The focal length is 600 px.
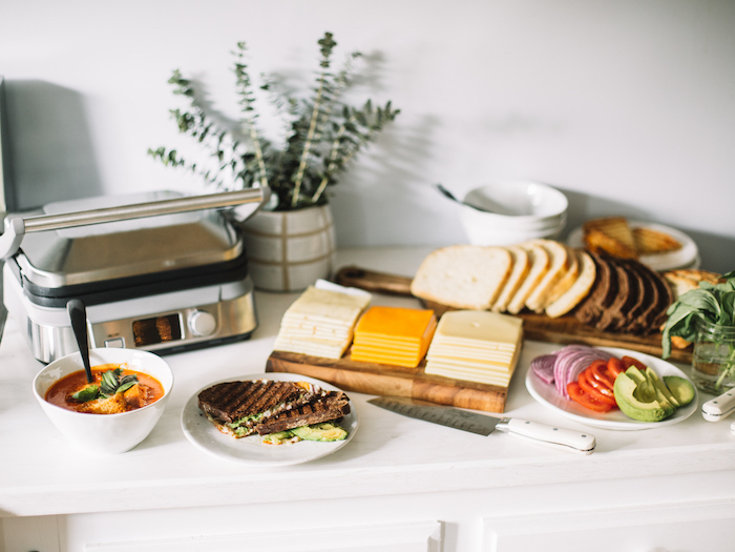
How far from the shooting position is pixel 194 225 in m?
1.20

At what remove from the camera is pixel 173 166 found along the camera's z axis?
1.44m

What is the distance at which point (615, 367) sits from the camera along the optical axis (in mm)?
1042

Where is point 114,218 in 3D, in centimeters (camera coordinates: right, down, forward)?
(-43, -10, 102)

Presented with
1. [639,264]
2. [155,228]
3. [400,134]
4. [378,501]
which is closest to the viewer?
[378,501]

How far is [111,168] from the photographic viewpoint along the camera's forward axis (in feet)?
5.09

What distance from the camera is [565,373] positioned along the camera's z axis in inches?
42.4

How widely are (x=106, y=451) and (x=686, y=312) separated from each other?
0.97 meters

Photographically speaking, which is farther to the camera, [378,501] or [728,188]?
[728,188]

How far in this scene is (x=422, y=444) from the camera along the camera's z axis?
950 mm

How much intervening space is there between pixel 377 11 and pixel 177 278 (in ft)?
2.76

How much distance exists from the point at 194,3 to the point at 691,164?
137 cm

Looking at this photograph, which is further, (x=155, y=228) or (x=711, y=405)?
(x=155, y=228)

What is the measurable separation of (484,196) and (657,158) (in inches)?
19.6

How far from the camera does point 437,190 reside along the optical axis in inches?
67.0

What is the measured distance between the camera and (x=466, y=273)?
1.37 meters

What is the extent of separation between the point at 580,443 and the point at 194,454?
23.1 inches

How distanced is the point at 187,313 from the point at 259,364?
170mm

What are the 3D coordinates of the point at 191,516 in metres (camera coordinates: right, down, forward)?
(-0.26, 0.36, 0.90)

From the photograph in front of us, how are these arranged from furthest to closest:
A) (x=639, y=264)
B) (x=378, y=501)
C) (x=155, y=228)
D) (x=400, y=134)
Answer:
(x=400, y=134), (x=639, y=264), (x=155, y=228), (x=378, y=501)

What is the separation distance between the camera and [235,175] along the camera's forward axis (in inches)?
61.7

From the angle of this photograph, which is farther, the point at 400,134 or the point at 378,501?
the point at 400,134

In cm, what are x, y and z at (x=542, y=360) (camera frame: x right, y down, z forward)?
(33, 16, 114)
